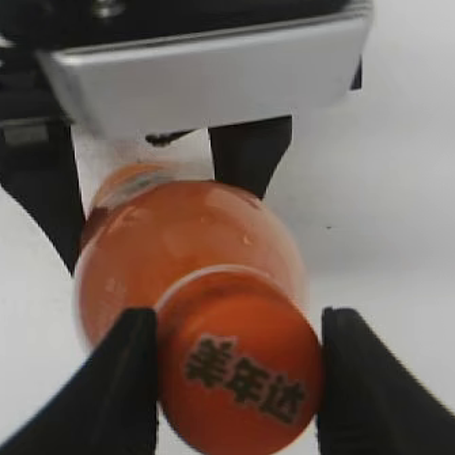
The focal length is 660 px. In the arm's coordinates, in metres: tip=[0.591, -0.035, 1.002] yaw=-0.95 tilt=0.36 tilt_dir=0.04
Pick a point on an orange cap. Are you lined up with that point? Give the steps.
Orange cap: at (242, 380)
Spot straight below the gripper: (241, 363)
Error right in the image: about -0.002 m
Error up in the image: about 0.002 m
Image right, in the arm's axes = (cos(yaw), sin(yaw)) = (cos(-0.95), sin(-0.95)) = (0.582, -0.813)
Image up, in the arm's axes = (-sin(yaw), cos(yaw)) = (0.813, 0.582)
Move = error right * image right + error up * image up = -0.002 * (0.582, -0.813) + 0.002 * (0.813, 0.582) = (0.000, 0.003) m
Target = tip + move = (0.591, -0.035) + (0.000, 0.003) = (0.591, -0.032) m
Length of the move = sqrt(0.000^2 + 0.003^2) = 0.003 m
Lined up (within 0.02 m)? 0.003 < 0.02, so yes
